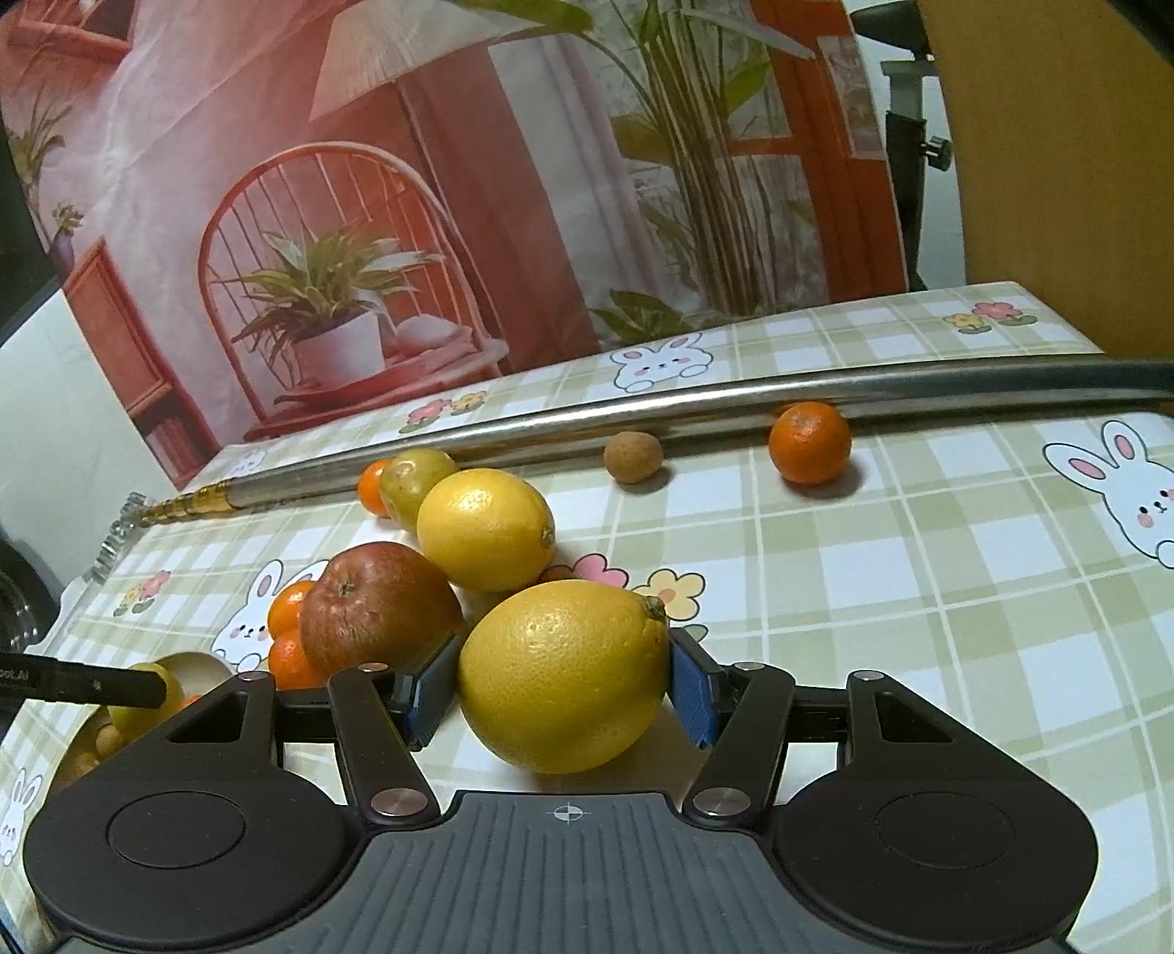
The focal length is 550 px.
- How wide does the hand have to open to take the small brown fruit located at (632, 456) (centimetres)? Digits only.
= 3.0
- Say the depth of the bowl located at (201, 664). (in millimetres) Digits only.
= 242
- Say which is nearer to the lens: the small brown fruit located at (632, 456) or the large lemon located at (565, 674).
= large lemon
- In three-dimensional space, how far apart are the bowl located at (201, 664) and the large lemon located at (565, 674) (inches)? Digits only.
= 9.5
